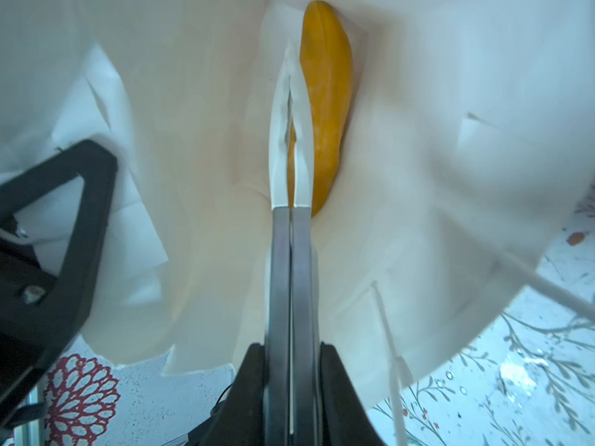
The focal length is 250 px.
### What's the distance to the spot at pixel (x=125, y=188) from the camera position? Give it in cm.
11.9 cm

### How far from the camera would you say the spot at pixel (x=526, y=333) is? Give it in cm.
16.5 cm

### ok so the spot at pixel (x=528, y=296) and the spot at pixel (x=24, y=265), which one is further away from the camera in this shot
the spot at pixel (x=528, y=296)

